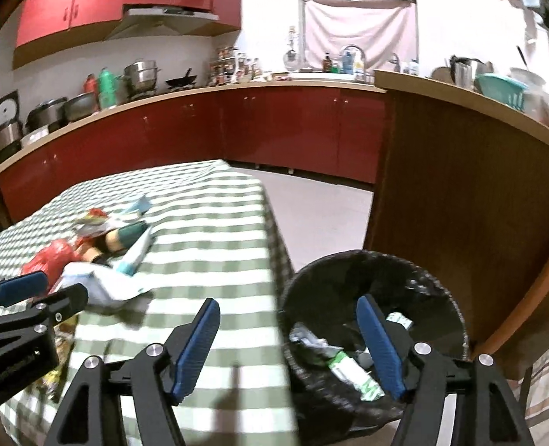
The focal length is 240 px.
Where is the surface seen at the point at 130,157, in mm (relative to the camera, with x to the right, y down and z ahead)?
(-926, -438, 1300)

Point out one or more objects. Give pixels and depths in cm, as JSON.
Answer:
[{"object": "bin", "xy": [336, 291], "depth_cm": 31.3}]

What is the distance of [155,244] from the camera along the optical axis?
231 mm

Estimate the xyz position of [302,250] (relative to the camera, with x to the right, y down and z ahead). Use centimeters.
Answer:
(13.8, 13.3, 116.2)

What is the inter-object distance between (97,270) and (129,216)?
0.375ft

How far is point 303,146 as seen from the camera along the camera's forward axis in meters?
1.721

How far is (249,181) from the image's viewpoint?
0.363 meters

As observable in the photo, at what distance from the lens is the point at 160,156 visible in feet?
4.957

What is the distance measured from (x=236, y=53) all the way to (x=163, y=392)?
2.591 metres

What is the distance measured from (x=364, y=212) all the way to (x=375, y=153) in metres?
0.442

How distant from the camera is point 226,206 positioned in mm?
296

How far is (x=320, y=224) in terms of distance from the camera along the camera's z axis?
4.383ft

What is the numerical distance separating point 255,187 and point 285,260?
6.58 inches

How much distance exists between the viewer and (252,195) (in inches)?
12.59

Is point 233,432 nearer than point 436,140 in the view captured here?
Yes

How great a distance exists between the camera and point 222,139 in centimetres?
203.0

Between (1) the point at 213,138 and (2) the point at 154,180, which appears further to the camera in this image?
(1) the point at 213,138

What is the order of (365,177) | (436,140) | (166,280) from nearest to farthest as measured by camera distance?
(166,280) → (436,140) → (365,177)
